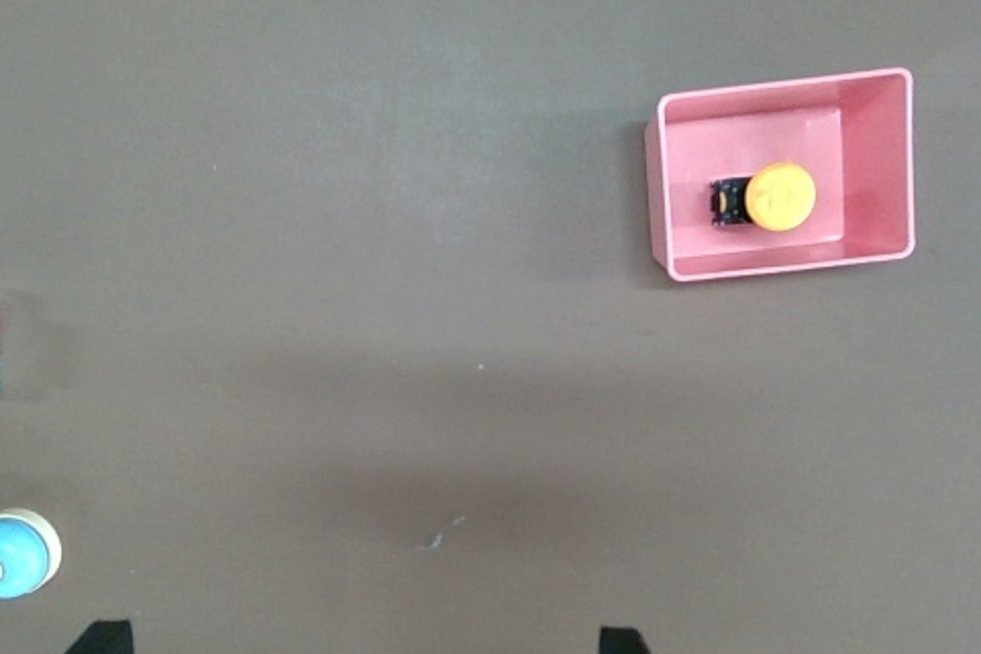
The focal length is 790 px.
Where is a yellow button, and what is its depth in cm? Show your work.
Pixel: (780, 192)
Endpoints: (747, 197), (814, 197)
Size in the image = 814 − 747 = 67 px
Physical size ≈ 3.8 cm
Depth = focal length × physical size ÷ size in the image = 790 × 3.8 ÷ 67 = 44.8 cm
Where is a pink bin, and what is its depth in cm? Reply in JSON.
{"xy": [839, 123], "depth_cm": 51.8}
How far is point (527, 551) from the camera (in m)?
0.578
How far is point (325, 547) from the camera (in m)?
0.585
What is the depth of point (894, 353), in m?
0.542
